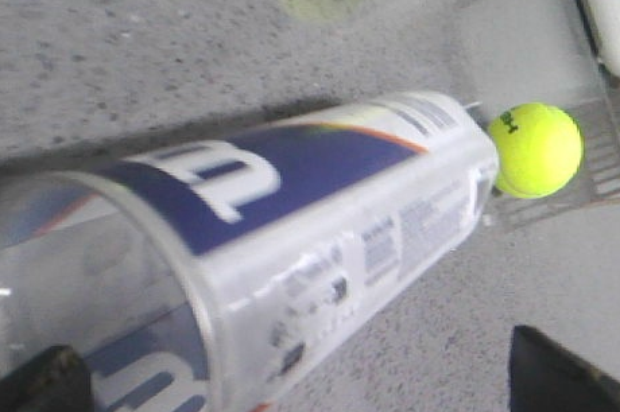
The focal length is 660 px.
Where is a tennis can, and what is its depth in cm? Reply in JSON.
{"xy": [205, 268], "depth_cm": 13.7}
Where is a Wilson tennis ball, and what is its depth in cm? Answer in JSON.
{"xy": [537, 138], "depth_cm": 43.3}
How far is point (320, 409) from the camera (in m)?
0.259
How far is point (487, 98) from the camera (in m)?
0.517
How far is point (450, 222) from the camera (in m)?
0.244
